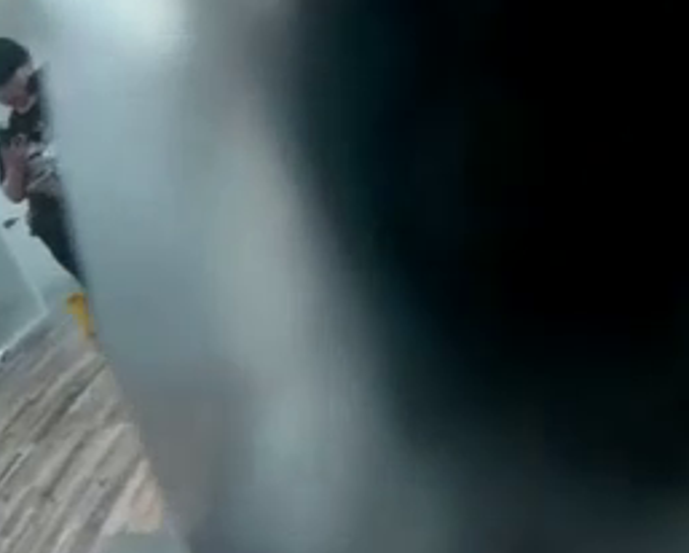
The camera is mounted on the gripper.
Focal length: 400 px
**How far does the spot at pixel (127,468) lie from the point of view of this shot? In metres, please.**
1.35 metres

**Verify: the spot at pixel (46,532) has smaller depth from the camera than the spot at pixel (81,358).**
yes

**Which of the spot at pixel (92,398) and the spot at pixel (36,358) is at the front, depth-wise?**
the spot at pixel (92,398)

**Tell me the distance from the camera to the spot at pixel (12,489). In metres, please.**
1.41 metres

